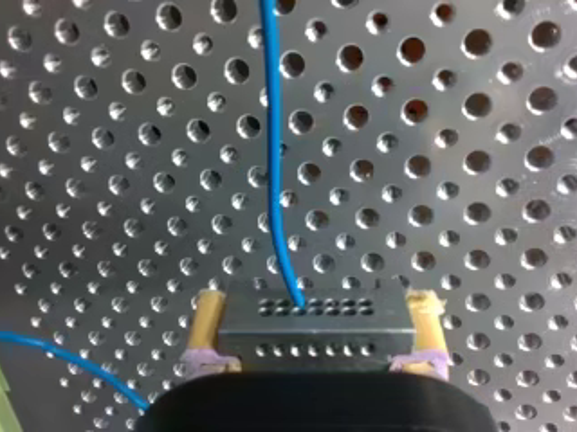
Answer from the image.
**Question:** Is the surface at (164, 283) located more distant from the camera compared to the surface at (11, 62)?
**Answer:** yep

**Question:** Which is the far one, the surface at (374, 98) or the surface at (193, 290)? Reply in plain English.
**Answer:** The more distant is the surface at (193, 290).

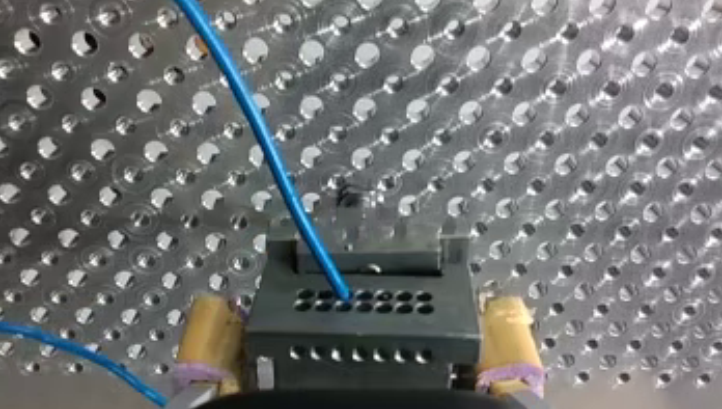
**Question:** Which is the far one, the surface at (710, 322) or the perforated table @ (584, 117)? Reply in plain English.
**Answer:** The more distant is the surface at (710, 322).

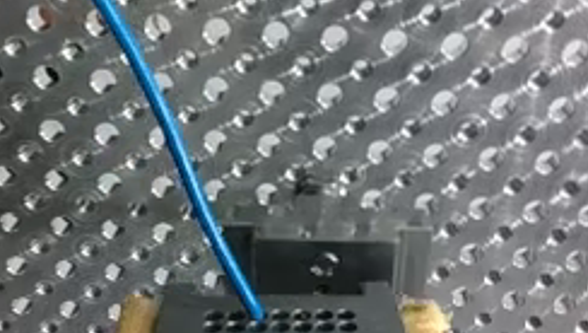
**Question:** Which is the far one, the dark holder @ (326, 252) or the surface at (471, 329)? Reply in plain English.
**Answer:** The more distant is the surface at (471, 329).

